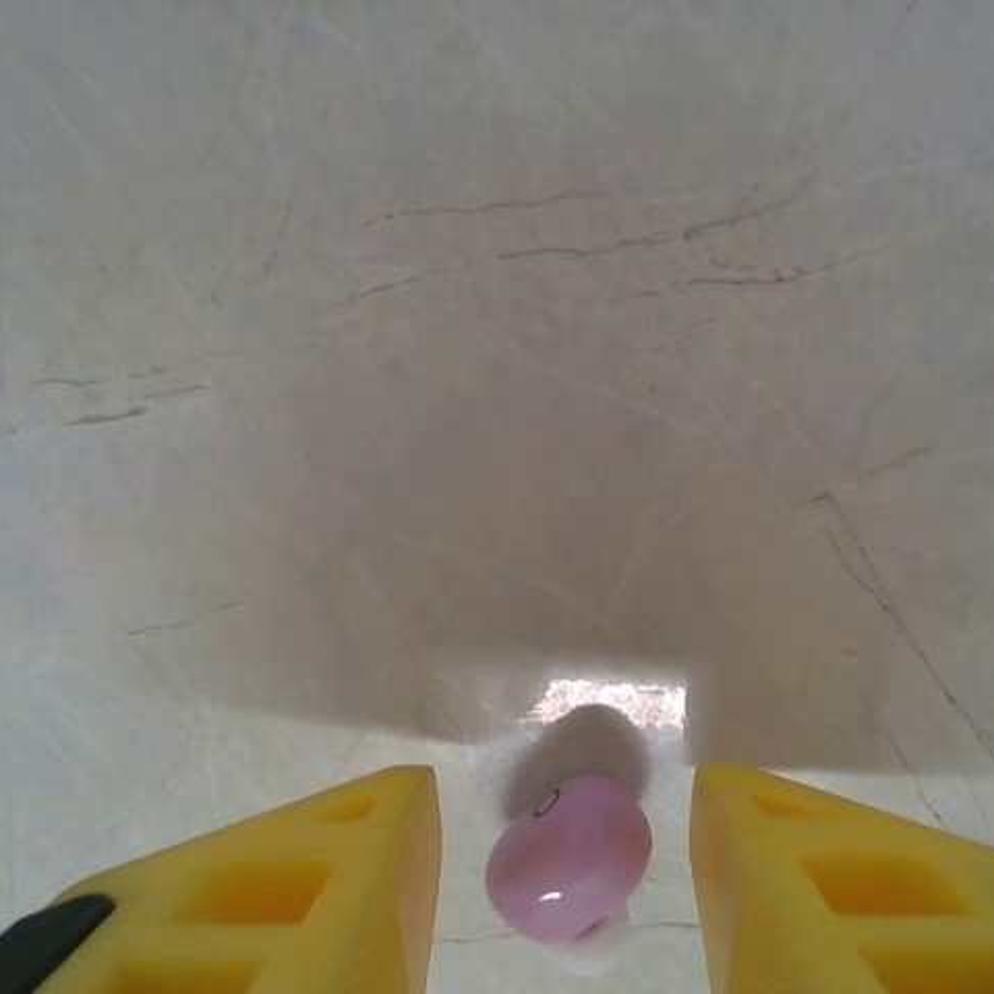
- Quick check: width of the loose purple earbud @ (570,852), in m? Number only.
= 0.02
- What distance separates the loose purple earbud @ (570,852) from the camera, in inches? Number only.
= 4
